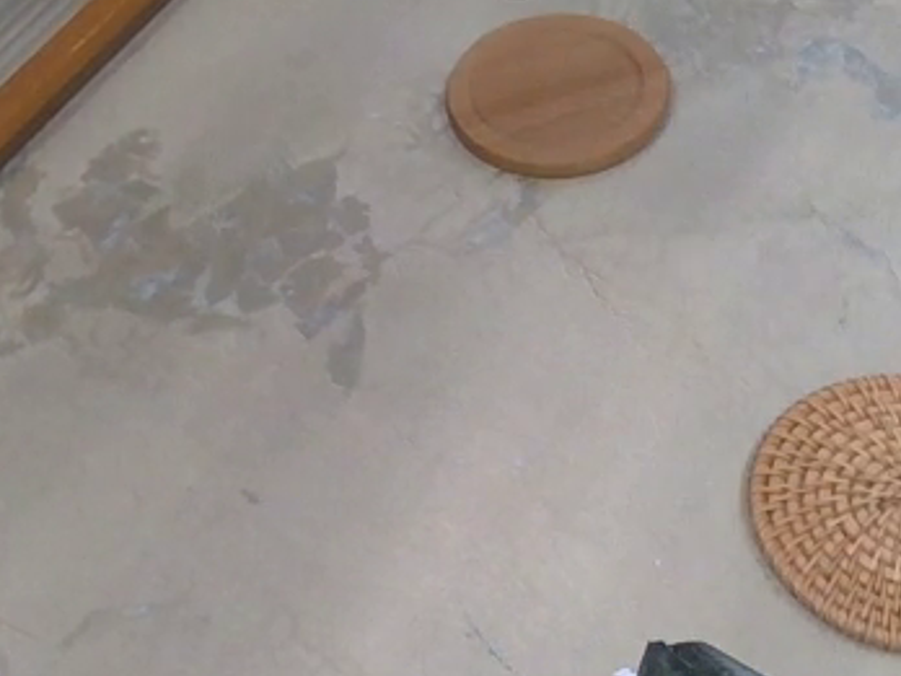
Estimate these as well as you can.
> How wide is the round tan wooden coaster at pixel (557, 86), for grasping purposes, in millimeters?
about 89 millimeters
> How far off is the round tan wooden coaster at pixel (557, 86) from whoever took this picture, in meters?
about 0.451 meters
